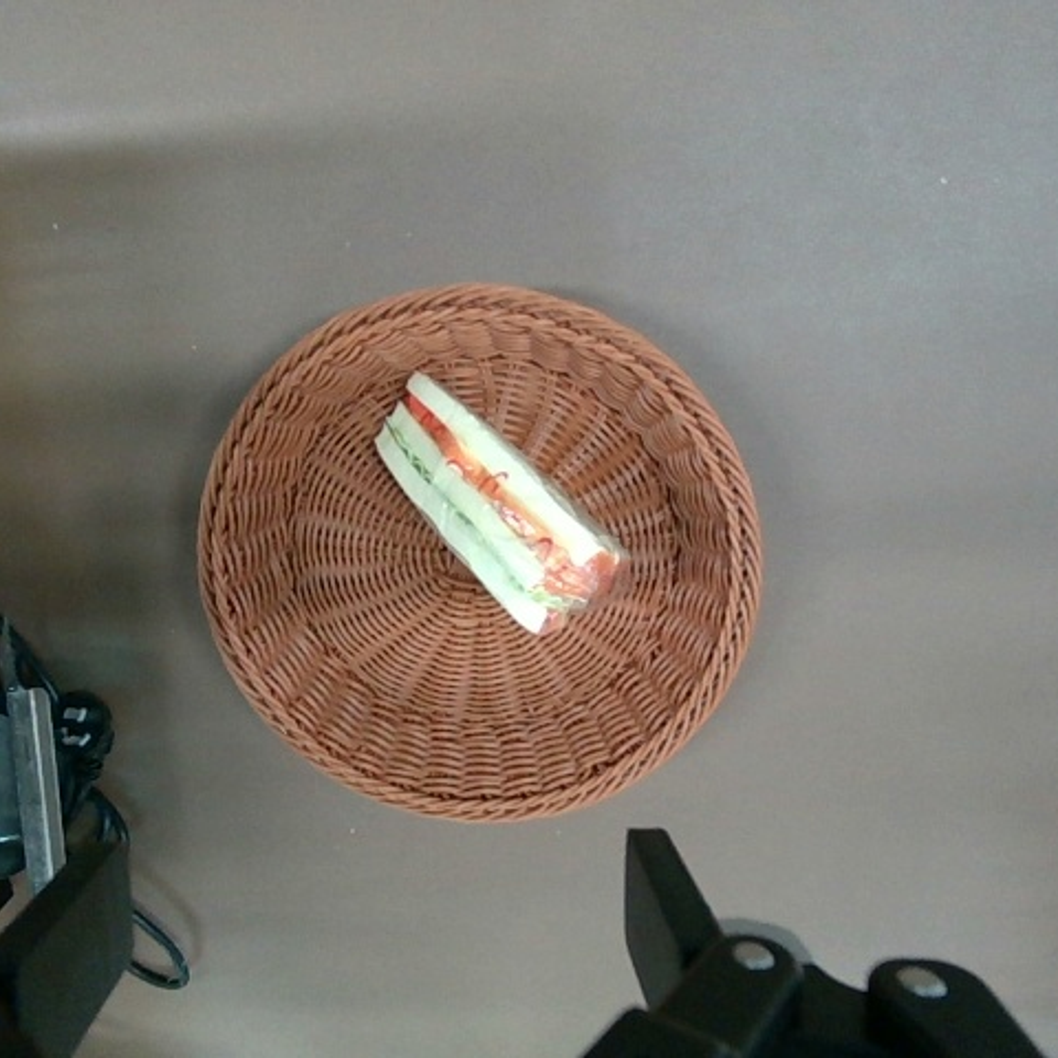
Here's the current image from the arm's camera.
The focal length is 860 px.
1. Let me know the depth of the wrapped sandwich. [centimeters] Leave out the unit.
36.3
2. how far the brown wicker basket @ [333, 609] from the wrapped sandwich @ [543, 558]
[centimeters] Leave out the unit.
17.7
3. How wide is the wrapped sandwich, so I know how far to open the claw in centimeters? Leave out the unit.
5.1
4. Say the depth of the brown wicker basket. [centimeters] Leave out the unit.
49.5
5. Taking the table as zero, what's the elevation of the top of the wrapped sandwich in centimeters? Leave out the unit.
13.3
